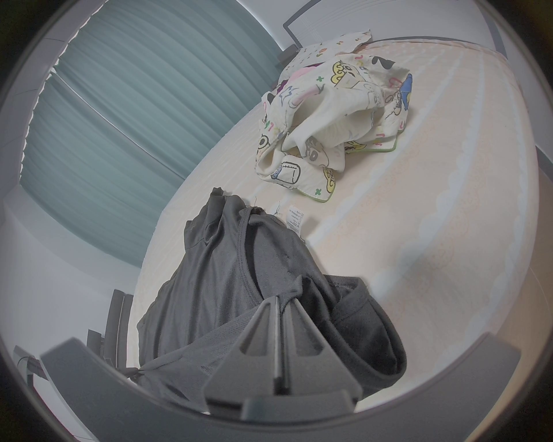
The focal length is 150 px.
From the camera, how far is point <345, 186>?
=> Approx. 16.0 centimetres.
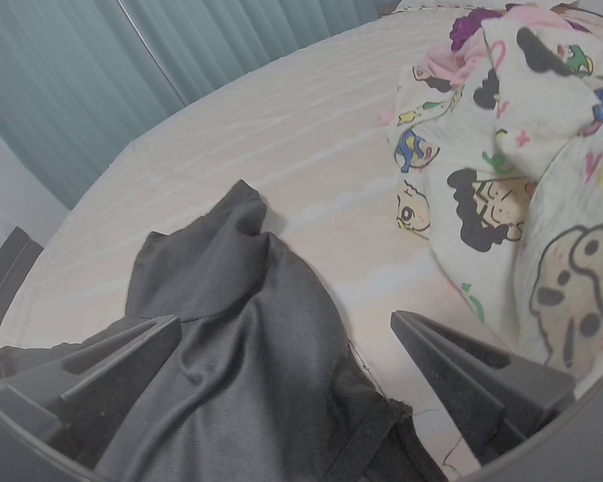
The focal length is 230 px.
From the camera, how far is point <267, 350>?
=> Approx. 12.3 centimetres.
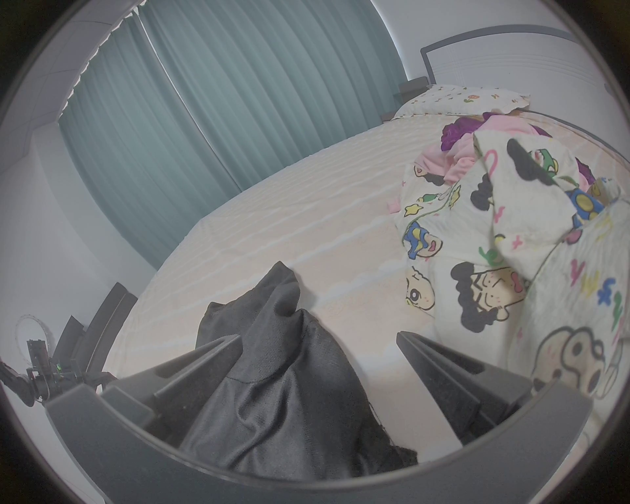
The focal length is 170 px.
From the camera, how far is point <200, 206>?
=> Approx. 141.9 centimetres.
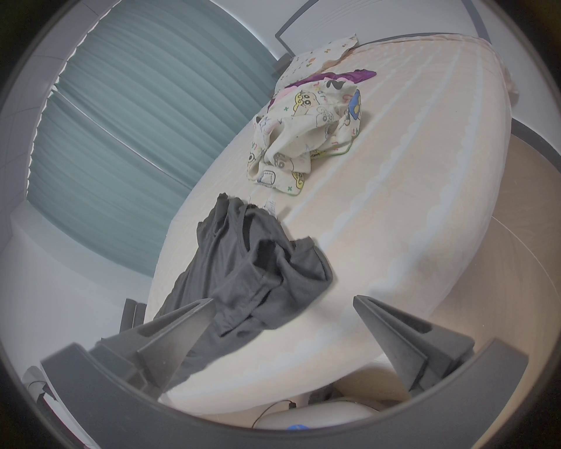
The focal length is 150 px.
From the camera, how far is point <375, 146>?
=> Approx. 17.9 centimetres.
